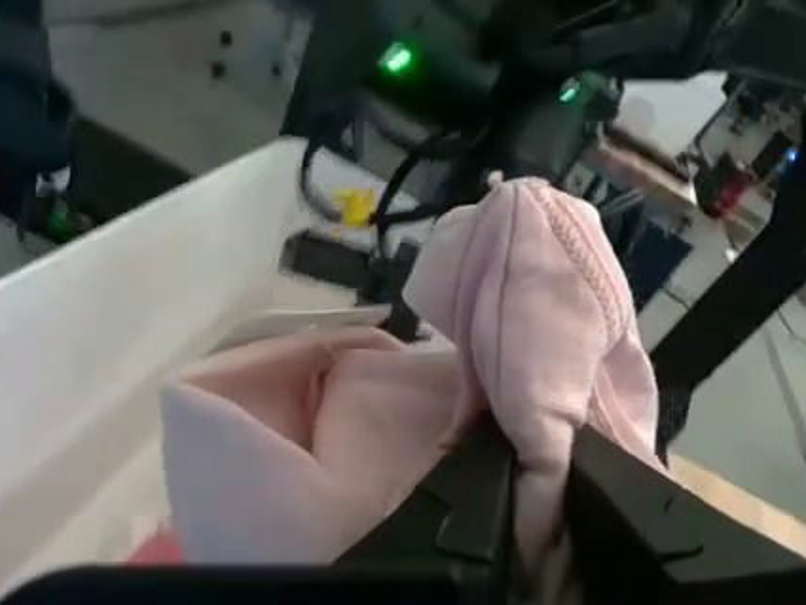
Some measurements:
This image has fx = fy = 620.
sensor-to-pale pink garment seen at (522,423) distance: 0.09 m.
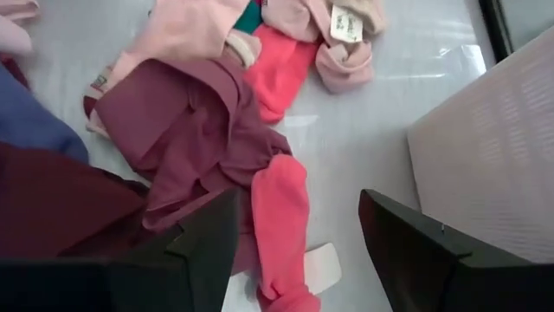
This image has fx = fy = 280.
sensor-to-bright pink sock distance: 0.20 m.
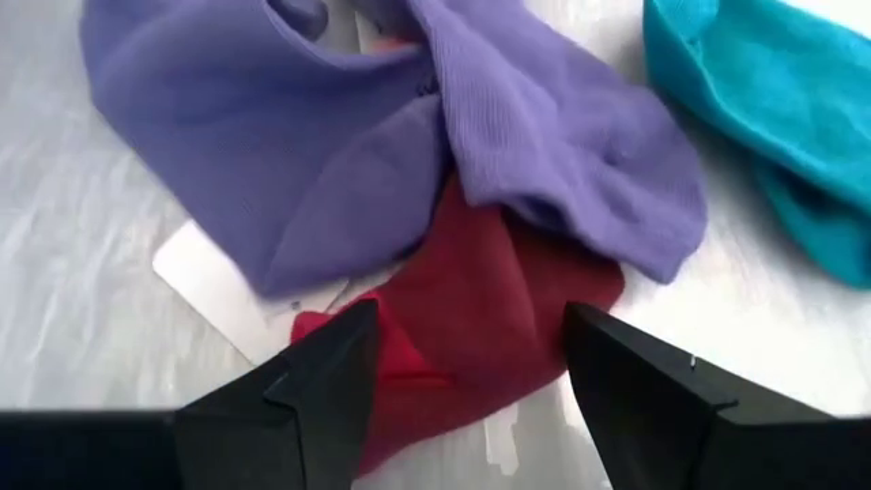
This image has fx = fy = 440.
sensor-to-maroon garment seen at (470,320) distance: 0.10 m.
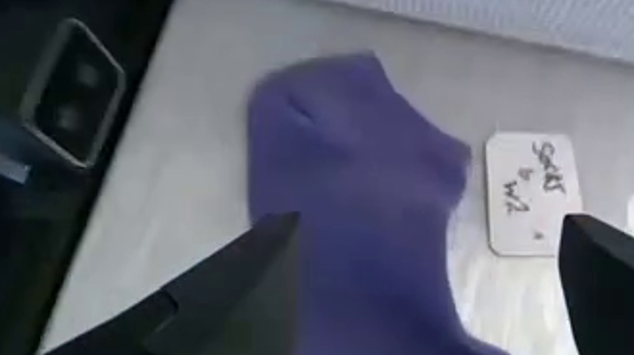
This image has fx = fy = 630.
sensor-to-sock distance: 0.22 m.
